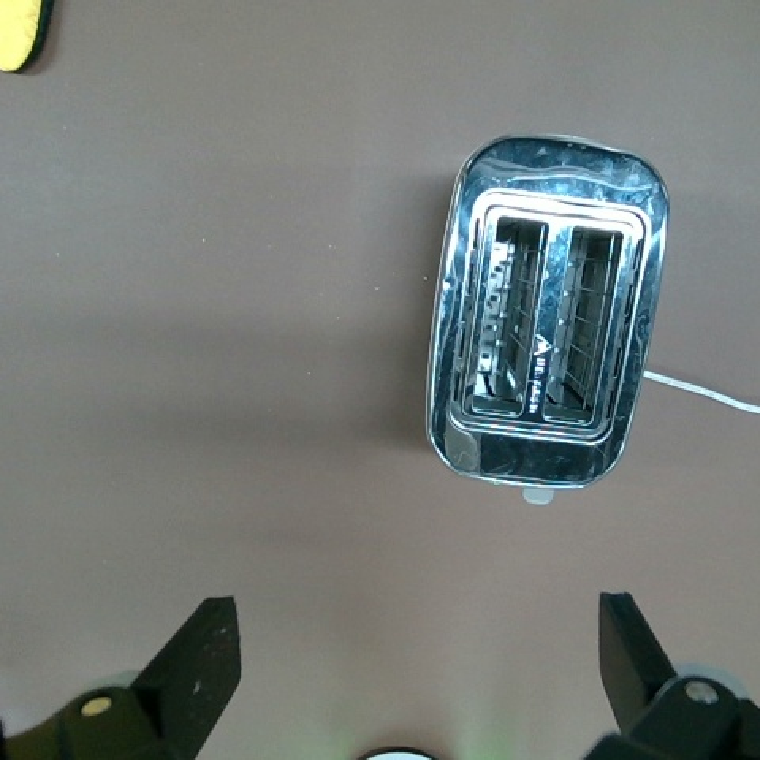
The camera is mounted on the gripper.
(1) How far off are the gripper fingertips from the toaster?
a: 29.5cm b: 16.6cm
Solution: a
